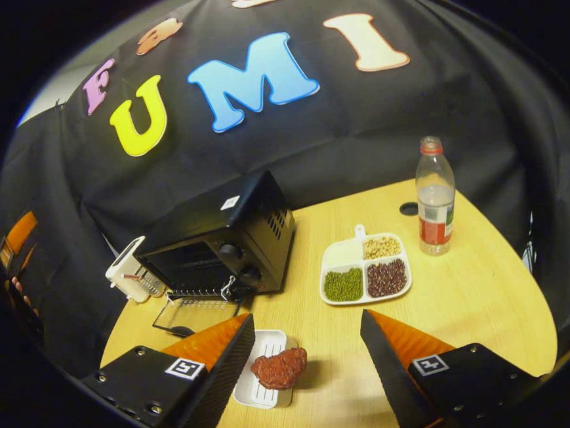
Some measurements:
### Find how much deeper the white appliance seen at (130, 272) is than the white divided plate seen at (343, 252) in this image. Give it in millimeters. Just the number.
163

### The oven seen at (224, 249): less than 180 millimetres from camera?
No.

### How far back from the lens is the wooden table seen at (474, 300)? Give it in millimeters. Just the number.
186

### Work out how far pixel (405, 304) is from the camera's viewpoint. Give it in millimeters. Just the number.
250

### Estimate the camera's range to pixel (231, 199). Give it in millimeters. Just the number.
399

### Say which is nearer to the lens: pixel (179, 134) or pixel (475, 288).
pixel (475, 288)

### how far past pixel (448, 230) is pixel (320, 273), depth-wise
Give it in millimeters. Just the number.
128

